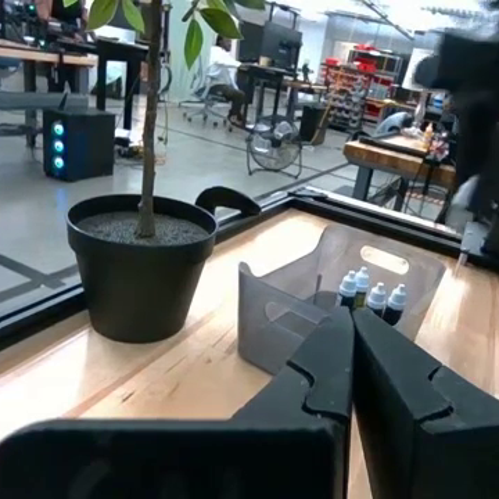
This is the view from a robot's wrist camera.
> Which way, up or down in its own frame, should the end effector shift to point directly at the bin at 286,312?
down
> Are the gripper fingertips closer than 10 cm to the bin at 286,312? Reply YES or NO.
NO
